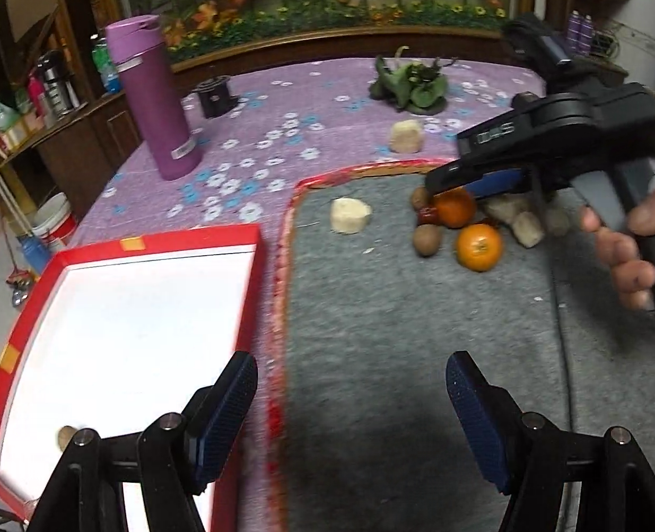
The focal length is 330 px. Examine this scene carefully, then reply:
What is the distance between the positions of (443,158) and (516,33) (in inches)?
7.17

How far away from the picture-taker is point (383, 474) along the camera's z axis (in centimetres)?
14.3

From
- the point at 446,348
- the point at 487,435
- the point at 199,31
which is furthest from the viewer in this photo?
the point at 199,31

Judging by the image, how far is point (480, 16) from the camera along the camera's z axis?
0.998m

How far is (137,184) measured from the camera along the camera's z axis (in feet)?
1.271

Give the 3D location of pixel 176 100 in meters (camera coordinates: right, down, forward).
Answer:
(-0.184, -0.197, 0.326)

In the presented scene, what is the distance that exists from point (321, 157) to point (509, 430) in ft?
1.102

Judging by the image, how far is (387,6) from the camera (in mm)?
1014

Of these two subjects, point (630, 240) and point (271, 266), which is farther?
point (271, 266)

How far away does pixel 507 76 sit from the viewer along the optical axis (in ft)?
1.684

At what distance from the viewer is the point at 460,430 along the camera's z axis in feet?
0.501

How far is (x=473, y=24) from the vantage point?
1.027 meters

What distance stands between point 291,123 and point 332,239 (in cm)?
25.4

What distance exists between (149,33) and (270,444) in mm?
393

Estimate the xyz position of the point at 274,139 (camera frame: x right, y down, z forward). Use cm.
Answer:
(-7.1, -16.5, 40.3)

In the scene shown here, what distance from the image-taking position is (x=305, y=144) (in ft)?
1.248

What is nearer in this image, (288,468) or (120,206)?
(288,468)
